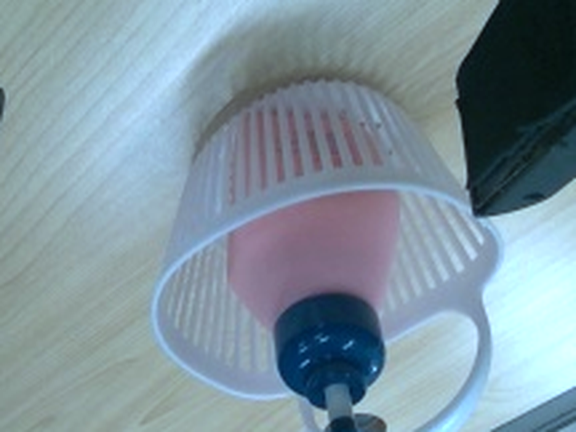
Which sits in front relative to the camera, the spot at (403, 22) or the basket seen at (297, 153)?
the basket seen at (297, 153)
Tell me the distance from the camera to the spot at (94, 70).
~0.264 m
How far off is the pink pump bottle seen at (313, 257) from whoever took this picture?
~0.212 m
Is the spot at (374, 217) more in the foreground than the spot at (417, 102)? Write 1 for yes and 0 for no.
1
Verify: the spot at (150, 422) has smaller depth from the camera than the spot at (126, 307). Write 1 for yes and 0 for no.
0
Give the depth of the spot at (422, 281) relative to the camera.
~0.257 m
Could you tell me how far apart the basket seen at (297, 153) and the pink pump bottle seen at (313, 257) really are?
~0.043 m
